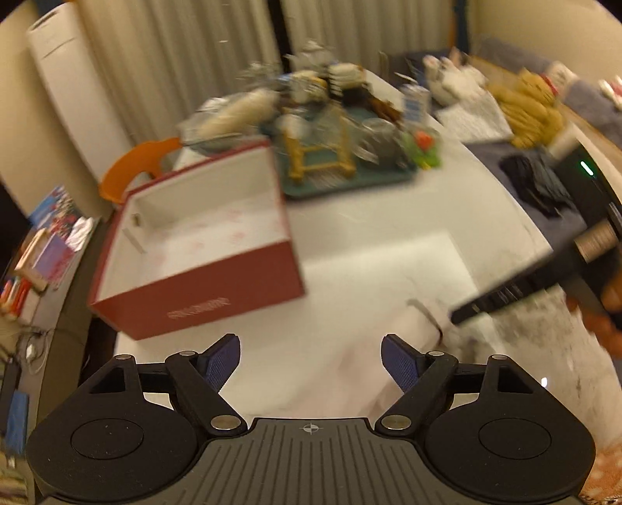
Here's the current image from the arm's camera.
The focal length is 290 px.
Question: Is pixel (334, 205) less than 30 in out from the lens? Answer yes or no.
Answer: yes

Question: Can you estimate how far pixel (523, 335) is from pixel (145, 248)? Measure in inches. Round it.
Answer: 24 in

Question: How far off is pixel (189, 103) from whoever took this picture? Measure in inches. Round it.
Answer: 69 in

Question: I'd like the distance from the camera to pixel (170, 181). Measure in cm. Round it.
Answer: 46 cm

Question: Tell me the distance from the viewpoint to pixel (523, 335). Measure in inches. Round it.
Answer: 11 in

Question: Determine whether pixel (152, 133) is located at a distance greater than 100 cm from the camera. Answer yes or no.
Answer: yes

